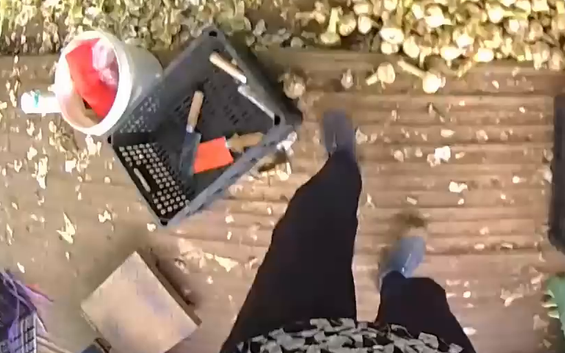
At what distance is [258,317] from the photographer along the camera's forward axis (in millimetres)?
522

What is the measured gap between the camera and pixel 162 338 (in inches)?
53.19

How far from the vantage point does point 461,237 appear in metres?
1.12

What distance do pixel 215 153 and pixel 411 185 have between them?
0.56 metres

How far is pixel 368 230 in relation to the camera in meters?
1.17

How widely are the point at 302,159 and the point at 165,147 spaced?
0.45 m

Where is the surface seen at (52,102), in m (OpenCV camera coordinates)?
(-0.711, -0.179, 1.134)

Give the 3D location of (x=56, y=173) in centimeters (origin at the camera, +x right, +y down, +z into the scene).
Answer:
(-86.9, 2.3, 144.9)

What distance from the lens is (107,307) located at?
1.37m

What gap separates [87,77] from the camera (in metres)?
1.10

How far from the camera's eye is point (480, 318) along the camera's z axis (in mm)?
1156

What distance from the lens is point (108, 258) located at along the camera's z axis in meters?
1.51

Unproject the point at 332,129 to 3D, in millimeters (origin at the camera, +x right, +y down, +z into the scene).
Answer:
(127, -119, 1074)

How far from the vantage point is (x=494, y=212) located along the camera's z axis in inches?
42.47

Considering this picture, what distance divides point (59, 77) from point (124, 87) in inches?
9.09
